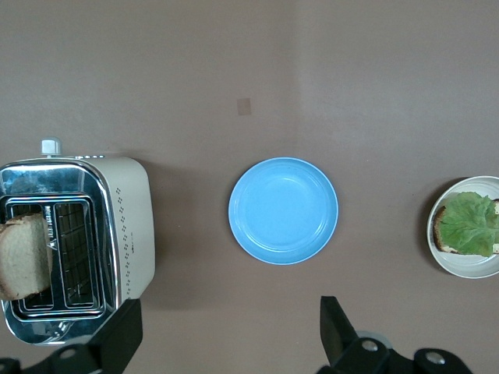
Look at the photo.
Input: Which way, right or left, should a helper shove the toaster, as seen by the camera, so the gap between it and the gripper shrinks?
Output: right
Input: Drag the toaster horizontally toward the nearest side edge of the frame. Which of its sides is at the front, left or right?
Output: left
